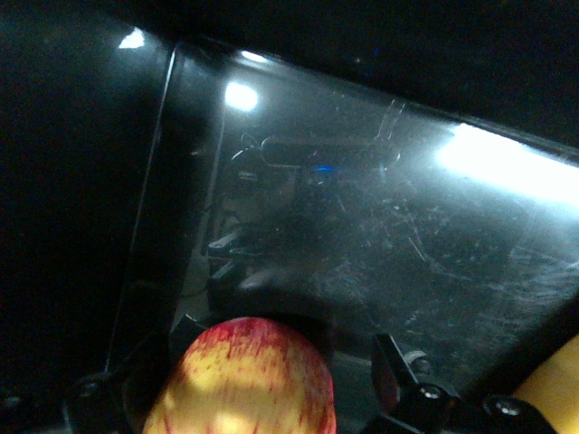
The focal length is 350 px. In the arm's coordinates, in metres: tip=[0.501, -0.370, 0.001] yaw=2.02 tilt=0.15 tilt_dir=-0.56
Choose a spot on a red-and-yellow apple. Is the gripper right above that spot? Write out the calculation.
Red-and-yellow apple: at (242, 385)
Spot straight below the gripper: (272, 347)
Gap right in the picture: about 0.002 m
Gap up in the picture: about 0.018 m (as if seen from straight overhead; perspective puts the point's pixel below the landing spot)
Picture right, in the arm's axes = (cos(yaw), sin(yaw)) = (cos(2.02), sin(2.02)) = (-0.434, 0.901)
Picture up, in the arm's axes = (-sin(yaw), cos(yaw)) = (-0.901, -0.434)
Move = gap right * picture right + gap up * picture up = 0.002 * (-0.434, 0.901) + 0.018 * (-0.901, -0.434) = (-0.017, -0.006) m
Goal = tip + move = (0.501, -0.370) + (-0.017, -0.006) = (0.484, -0.376) m
Distance to move = sqrt((-0.017)^2 + (-0.006)^2) = 0.018 m
Lined up (within 0.02 m)? 0.018 < 0.02, so yes
